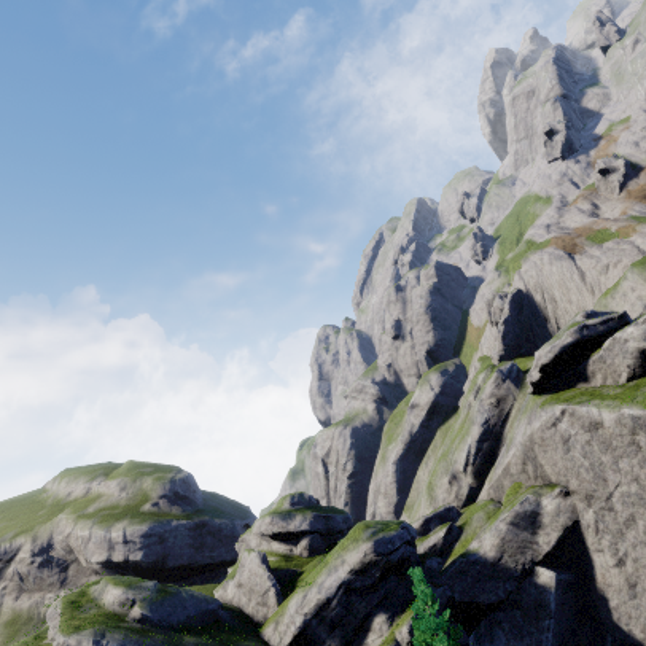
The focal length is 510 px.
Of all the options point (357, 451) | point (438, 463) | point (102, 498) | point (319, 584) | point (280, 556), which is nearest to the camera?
point (319, 584)

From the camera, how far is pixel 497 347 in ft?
208

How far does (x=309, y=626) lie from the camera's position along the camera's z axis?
113 feet

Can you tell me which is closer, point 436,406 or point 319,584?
point 319,584

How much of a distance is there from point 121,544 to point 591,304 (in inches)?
2357

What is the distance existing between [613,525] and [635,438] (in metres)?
7.02

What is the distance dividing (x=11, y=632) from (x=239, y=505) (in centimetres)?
2916

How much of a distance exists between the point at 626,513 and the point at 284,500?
28.0 metres

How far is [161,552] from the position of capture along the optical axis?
56480 millimetres

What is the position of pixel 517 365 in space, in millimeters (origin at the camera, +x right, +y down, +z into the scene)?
(24145, 5090, 61565)

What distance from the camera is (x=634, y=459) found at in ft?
110

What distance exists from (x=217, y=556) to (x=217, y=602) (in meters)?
23.1

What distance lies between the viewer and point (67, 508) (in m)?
65.7

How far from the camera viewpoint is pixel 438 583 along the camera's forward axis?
36713 millimetres

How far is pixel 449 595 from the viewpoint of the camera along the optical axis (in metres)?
35.9

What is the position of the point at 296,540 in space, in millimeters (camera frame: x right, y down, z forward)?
(-2081, 18655, 44990)

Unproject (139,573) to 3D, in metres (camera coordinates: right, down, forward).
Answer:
(-19.38, 26.63, 56.77)

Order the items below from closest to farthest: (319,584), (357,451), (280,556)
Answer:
(319,584) → (280,556) → (357,451)

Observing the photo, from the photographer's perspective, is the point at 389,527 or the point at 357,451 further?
the point at 357,451

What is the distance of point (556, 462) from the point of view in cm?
3914

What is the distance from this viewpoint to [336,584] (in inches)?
1361

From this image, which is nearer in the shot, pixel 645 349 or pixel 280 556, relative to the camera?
pixel 645 349

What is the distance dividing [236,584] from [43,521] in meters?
34.9
